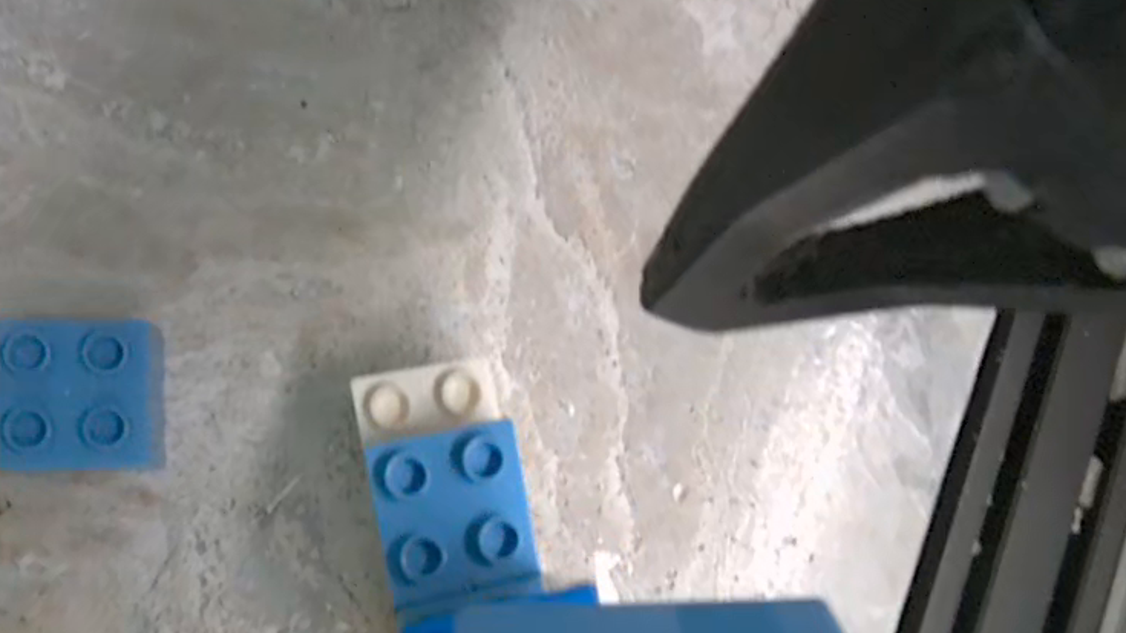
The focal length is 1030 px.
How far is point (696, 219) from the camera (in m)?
0.13
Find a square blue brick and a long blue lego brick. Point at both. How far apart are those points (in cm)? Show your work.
Square blue brick: at (75, 388), depth ≈ 23.3 cm
Long blue lego brick: at (443, 485), depth ≈ 22.3 cm
Difference across the image ≈ 8.7 cm
Depth difference = 23.3 − 22.3 = 1.0 cm
Total distance = √(difference across the image² + depth difference²) = √(8.7² + 1.0²) = 8.8 cm
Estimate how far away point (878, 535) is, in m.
0.30
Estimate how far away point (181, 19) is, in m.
0.26
